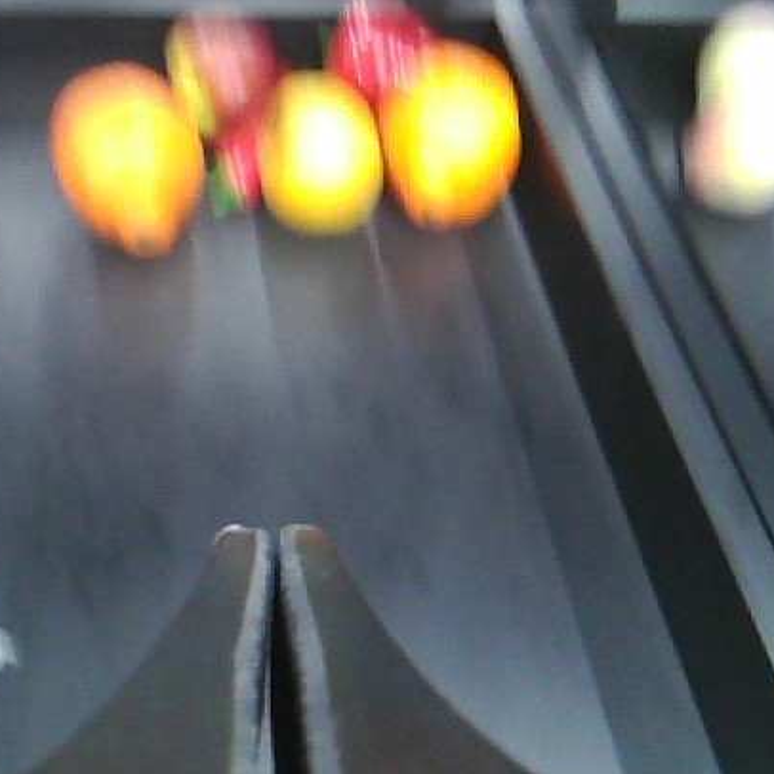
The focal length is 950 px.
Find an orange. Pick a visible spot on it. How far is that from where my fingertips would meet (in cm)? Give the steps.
Where the fingertips would meet: pixel (282, 595), depth ≈ 12.0 cm
Orange: pixel (126, 143), depth ≈ 57.8 cm
Ahead = object depth − fingertip depth = 57.8 − 12.0 = 45.8 cm
Right of the fingertips ≈ -9.4 cm
Down from the fingertips ≈ -16.1 cm
Total distance = √(ahead² + right² + down²) = √(45.8² + (-9.4)² + (-16.1)²) = 49.4 cm
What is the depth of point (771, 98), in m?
0.654
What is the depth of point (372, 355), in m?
0.580
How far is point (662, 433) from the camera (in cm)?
48.4
